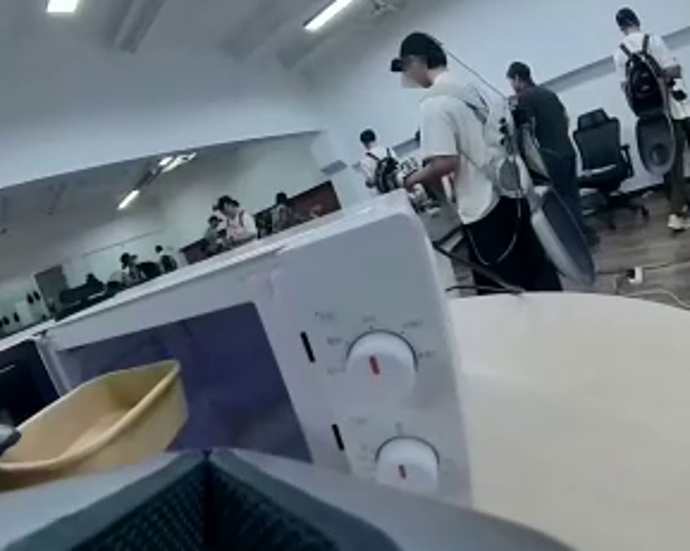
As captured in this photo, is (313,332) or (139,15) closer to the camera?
(313,332)

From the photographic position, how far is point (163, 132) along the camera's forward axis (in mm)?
2995

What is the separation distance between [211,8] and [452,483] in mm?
4183

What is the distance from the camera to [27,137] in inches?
77.10

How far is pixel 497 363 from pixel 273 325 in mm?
361

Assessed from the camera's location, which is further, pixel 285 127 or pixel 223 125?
pixel 285 127

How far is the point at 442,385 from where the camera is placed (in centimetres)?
21.8

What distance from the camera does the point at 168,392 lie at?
0.860 feet

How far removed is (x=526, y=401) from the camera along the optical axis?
39.7 cm

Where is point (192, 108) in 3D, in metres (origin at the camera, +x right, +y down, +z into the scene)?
(-1.499, -1.774, 3.305)

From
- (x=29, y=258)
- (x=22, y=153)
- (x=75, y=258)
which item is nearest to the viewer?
(x=22, y=153)

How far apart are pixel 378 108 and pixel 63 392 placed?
16.171 feet

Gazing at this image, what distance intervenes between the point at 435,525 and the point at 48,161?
3199 mm

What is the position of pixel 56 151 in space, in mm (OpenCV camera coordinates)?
(-2230, -1026, 2151)

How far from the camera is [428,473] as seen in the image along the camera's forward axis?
22.0 cm

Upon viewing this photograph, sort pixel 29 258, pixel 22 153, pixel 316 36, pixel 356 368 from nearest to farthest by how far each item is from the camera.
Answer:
pixel 356 368 < pixel 22 153 < pixel 29 258 < pixel 316 36

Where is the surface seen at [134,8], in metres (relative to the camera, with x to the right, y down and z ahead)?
(-1.668, -2.419, 2.347)

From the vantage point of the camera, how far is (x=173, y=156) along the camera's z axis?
3.130 metres

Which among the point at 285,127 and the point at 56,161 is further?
the point at 285,127

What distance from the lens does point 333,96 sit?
187.92 inches

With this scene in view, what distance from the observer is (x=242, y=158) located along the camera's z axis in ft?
15.918

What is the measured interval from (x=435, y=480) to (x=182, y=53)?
437.2 centimetres

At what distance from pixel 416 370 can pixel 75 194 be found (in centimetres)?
464.9
